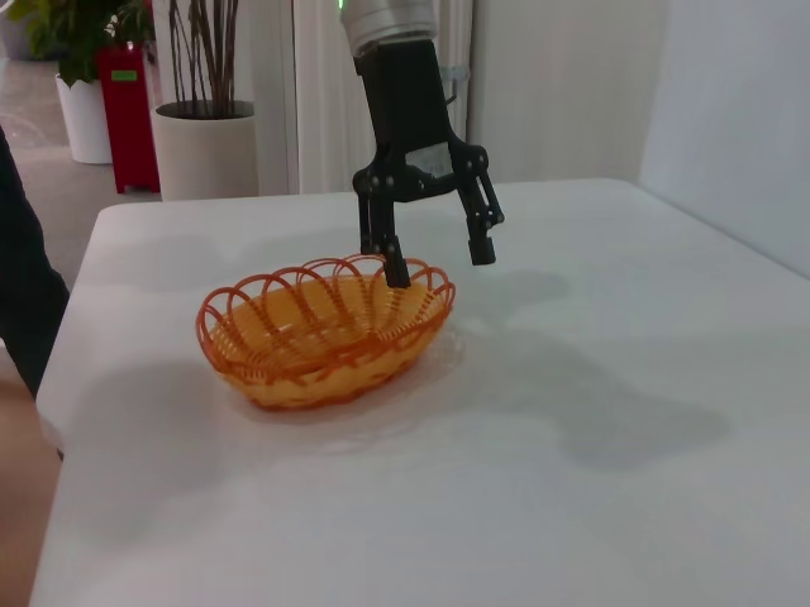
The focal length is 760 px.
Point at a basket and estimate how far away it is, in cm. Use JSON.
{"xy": [310, 335], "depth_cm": 53.6}
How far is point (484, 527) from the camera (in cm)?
36.6
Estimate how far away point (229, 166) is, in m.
2.310
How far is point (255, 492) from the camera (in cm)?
38.6
